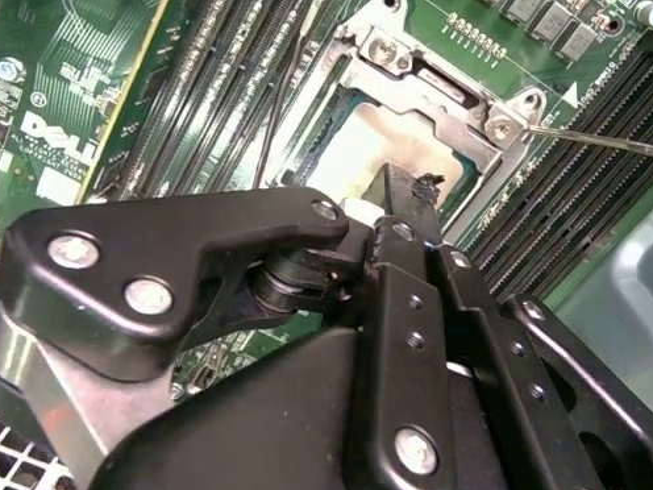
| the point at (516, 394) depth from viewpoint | 0.080 metres |
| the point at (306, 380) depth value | 0.074 metres |
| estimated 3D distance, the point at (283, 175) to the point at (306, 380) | 0.114 metres |
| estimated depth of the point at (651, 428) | 0.092 metres |
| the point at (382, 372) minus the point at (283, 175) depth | -0.107 metres |
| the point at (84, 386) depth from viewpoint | 0.067 metres |
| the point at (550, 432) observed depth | 0.075 metres |
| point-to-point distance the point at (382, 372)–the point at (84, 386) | 0.038 metres |
